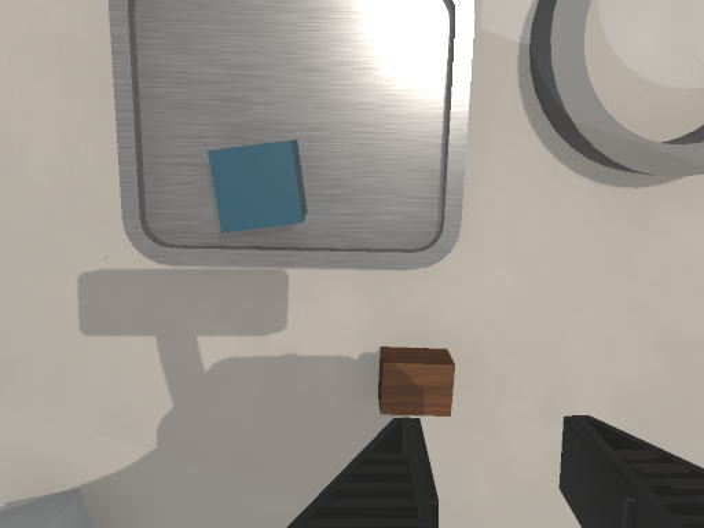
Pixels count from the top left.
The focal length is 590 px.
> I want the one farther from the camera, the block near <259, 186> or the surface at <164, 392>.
The surface at <164, 392>, it's more distant.
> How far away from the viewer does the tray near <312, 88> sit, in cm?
It's about 23 cm away.
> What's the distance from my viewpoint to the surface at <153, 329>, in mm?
Looks like 249 mm.
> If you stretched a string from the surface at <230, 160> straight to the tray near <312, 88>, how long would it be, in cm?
About 5 cm, straight-line.
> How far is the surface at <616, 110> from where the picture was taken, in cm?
Looks like 23 cm.
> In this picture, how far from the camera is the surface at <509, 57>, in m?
0.23 m or so.
